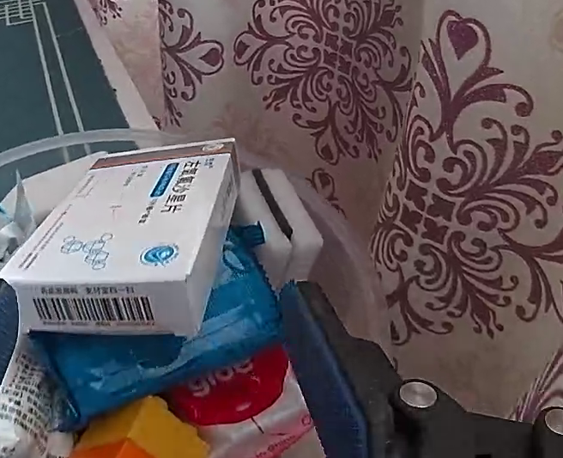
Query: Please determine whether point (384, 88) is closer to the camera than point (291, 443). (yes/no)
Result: No.
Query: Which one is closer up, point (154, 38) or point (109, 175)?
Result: Point (109, 175).
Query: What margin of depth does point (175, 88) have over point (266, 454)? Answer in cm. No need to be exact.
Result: Roughly 11 cm.
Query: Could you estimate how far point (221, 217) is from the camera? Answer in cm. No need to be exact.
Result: Roughly 18 cm.
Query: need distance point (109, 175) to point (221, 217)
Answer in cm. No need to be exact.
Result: Roughly 6 cm.
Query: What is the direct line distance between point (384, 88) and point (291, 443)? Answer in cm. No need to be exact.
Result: Roughly 18 cm.
